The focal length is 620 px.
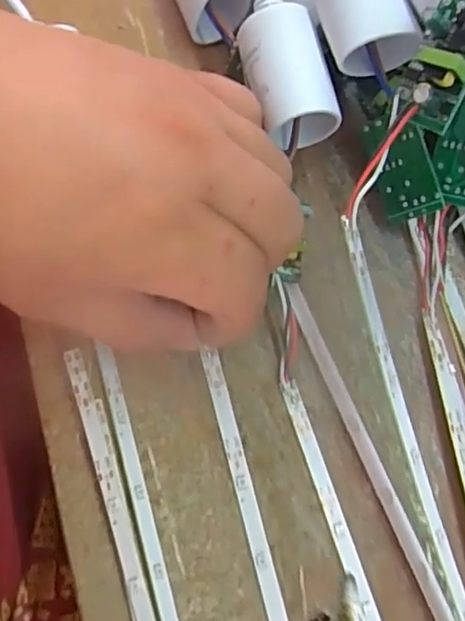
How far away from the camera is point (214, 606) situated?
0.210 metres

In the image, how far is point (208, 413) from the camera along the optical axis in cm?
22.3

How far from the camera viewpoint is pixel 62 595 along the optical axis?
12.35 inches

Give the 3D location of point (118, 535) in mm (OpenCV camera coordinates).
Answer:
(-37, 72, 208)

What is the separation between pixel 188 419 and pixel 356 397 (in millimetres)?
61

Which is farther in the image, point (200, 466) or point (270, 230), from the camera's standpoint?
point (200, 466)

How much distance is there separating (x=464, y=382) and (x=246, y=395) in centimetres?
7.8

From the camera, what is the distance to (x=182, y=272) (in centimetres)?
16.0

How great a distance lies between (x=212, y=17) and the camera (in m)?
0.233

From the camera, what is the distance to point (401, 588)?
211 millimetres

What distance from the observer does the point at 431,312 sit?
0.737 feet

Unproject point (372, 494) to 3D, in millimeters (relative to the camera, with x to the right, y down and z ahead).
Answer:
(48, 63, 218)

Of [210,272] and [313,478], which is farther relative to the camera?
[313,478]

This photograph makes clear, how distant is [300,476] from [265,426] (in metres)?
0.021

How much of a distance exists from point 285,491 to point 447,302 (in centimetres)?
8.8

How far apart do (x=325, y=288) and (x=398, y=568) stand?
0.322ft

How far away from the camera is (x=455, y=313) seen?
0.226m

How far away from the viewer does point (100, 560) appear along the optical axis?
0.214 metres

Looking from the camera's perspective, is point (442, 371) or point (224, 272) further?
point (442, 371)

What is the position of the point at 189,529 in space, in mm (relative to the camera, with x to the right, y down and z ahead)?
(-14, 73, 215)
